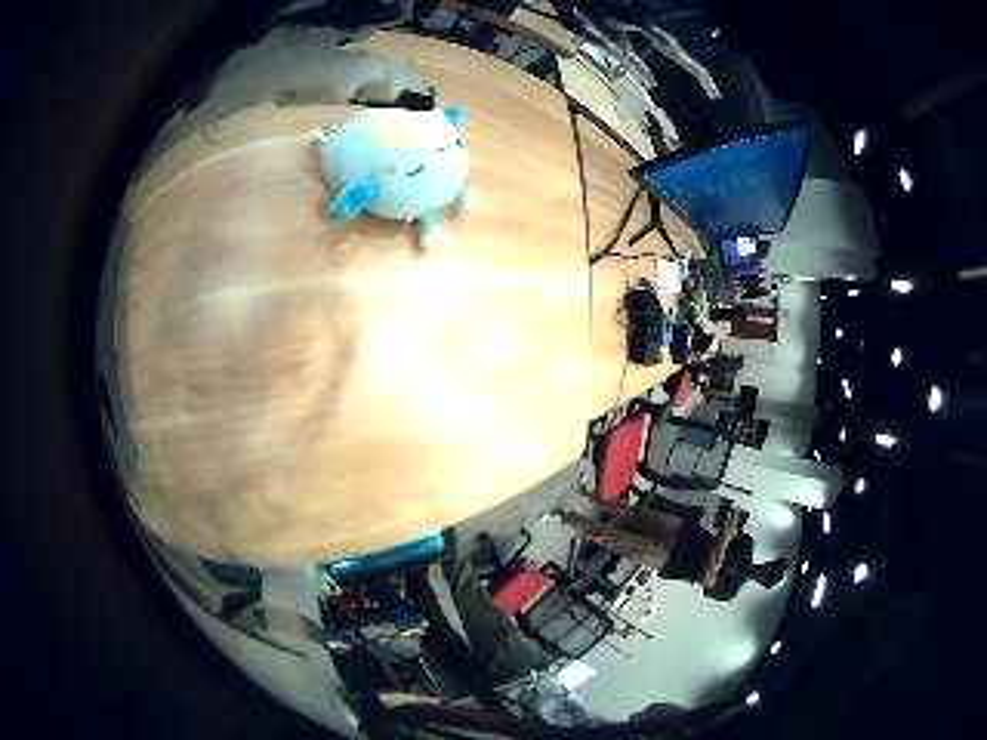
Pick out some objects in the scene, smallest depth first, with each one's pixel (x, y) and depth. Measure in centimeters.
- light blue plush toy: [384, 161]; 11.8 cm
- red office chair: [615, 454]; 101.5 cm
- red office chair: [683, 396]; 171.7 cm

